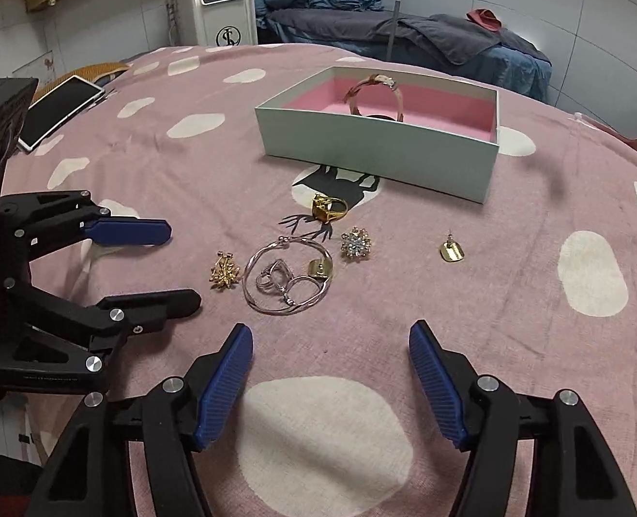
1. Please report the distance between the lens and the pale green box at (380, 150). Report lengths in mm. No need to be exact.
201 millimetres
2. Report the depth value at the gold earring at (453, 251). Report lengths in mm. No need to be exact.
161 millimetres
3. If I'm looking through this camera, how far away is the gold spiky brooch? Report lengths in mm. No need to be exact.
163 millimetres
